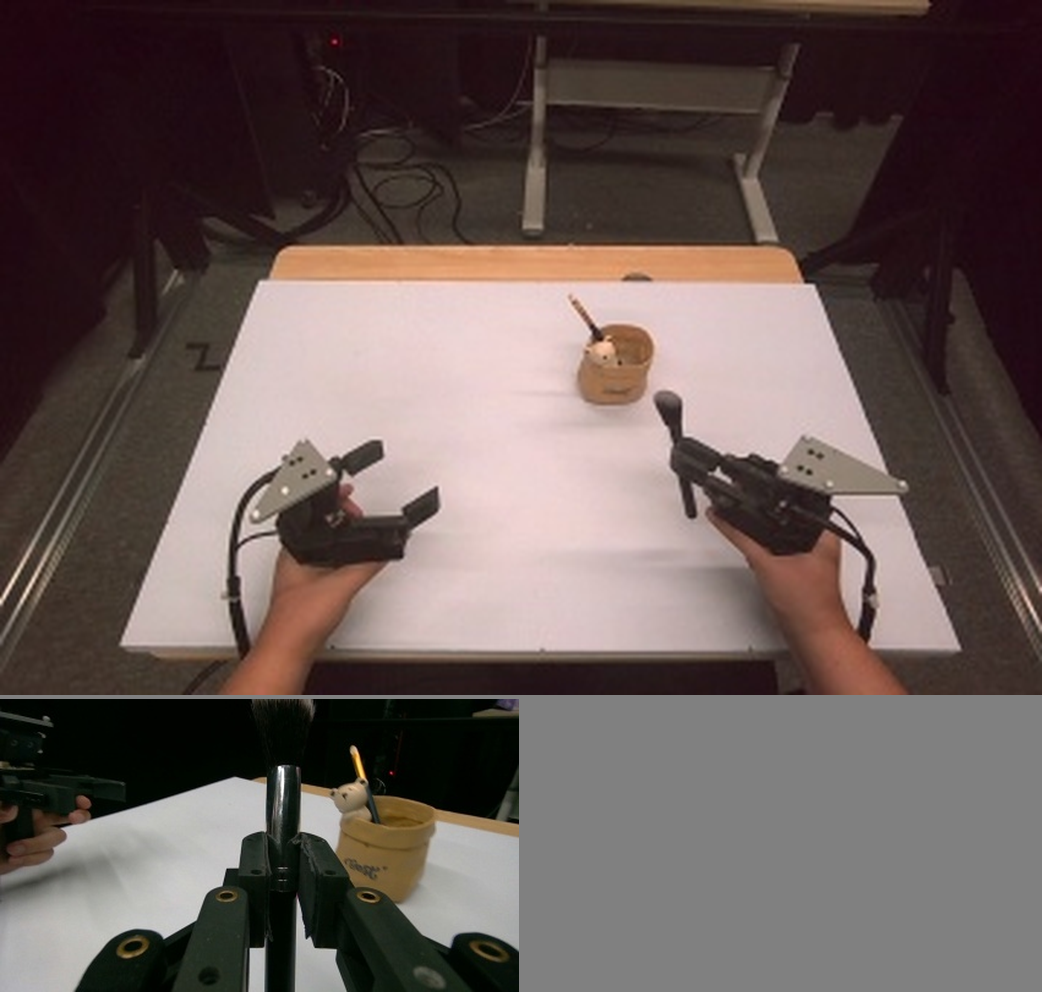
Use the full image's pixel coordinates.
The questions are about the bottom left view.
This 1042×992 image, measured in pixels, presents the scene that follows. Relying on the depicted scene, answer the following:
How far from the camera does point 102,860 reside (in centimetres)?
36.9

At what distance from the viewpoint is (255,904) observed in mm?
70

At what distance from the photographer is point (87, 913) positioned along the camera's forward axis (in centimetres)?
27.3

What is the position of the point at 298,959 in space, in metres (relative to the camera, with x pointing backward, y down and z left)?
(-0.199, 0.086, -0.029)

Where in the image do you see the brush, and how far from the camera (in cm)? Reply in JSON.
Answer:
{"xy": [282, 791], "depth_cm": 8.5}

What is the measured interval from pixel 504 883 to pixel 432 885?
63 millimetres

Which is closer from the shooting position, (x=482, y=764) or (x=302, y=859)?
(x=302, y=859)

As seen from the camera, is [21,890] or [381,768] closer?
[21,890]

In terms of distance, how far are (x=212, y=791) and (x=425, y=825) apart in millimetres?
488

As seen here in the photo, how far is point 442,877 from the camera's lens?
267 millimetres

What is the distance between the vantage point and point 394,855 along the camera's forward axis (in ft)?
0.709

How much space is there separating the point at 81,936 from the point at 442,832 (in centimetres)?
43.1

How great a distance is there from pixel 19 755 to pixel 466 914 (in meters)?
0.460

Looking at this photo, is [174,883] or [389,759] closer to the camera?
[174,883]

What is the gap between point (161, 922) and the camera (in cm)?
25.1

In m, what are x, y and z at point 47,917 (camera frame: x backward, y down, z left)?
(-0.271, 0.075, 0.217)

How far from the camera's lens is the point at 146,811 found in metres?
0.526

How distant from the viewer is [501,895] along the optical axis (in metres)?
0.235
